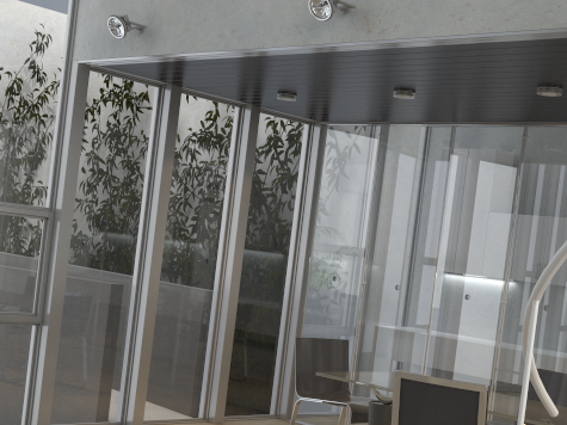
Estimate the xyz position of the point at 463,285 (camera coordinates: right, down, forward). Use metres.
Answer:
(1.41, 0.58, 8.48)

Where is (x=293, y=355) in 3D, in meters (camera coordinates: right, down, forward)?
(0.09, 1.29, 9.52)

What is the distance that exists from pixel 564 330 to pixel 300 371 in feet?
6.54

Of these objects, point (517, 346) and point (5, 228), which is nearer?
point (5, 228)

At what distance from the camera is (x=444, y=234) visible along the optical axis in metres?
8.67

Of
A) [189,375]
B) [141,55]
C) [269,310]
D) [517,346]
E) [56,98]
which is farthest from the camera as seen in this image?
[269,310]

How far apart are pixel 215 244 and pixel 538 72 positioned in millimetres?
3494

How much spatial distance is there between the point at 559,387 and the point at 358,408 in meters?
1.36

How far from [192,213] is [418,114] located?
1955 mm

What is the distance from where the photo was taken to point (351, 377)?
6995 millimetres

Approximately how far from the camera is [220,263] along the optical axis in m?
8.91

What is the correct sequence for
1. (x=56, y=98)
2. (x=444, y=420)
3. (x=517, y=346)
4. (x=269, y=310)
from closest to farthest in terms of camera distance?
(x=444, y=420), (x=56, y=98), (x=517, y=346), (x=269, y=310)

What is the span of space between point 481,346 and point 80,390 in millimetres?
3102

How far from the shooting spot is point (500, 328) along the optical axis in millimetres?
8203

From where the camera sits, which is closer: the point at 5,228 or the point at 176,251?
the point at 5,228

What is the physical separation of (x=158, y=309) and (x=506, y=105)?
10.1ft

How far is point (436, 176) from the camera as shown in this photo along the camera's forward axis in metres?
8.78

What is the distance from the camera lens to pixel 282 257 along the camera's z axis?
374 inches

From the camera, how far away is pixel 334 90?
25.1ft

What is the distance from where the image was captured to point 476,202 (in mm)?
8483

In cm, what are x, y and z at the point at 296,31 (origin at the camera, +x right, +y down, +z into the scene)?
(7, -104, 619)

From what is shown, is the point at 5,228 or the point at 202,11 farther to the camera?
the point at 5,228

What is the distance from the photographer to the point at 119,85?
7989 millimetres
